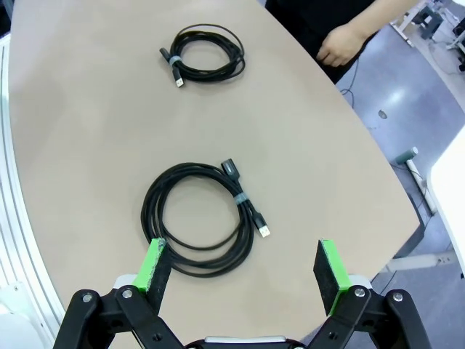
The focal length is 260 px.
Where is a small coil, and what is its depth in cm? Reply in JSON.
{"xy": [205, 54], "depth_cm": 45.4}
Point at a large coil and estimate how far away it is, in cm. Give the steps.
Location: (200, 229)
Edges: (171, 167), (228, 271)
Span in the image = √((228 - 171)² + (271 - 167)²) = 119 px
Actual span ≈ 16.4 cm
Depth = focal length · actual span / span in the image = 260 · 16.4 / 119 = 35.8 cm
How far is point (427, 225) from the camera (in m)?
1.461
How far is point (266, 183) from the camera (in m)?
0.394
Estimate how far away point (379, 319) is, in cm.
8.3
